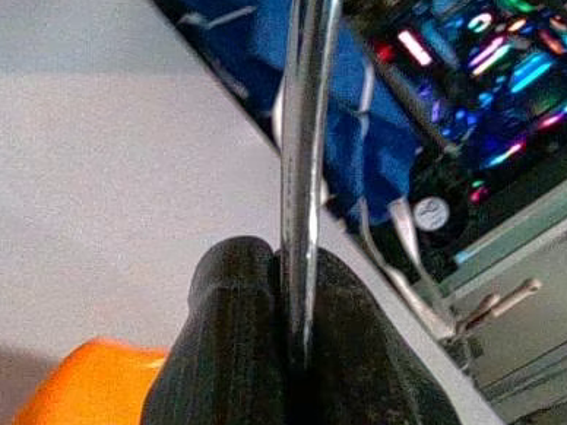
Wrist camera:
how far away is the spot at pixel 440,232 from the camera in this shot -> The depth at the spot at pixel 440,232 is 91.8 cm.
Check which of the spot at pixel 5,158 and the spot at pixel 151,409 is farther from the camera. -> Of the spot at pixel 5,158 and the spot at pixel 151,409, the one sitting further away is the spot at pixel 5,158.
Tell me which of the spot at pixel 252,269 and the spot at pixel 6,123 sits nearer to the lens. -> Between the spot at pixel 252,269 and the spot at pixel 6,123, the one that comes first in depth is the spot at pixel 252,269.
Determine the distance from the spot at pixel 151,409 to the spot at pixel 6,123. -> The estimated distance from the spot at pixel 6,123 to the spot at pixel 151,409 is 22.7 cm.
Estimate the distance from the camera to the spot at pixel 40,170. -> Seen from the camera, the spot at pixel 40,170 lies at a depth of 25.0 cm.
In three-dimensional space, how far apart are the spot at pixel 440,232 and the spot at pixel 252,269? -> The spot at pixel 440,232 and the spot at pixel 252,269 sit about 87.4 cm from each other.
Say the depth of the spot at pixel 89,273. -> The depth at the spot at pixel 89,273 is 23.3 cm.
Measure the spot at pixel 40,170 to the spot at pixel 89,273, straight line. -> The real-world distance between the spot at pixel 40,170 and the spot at pixel 89,273 is approximately 5.5 cm.
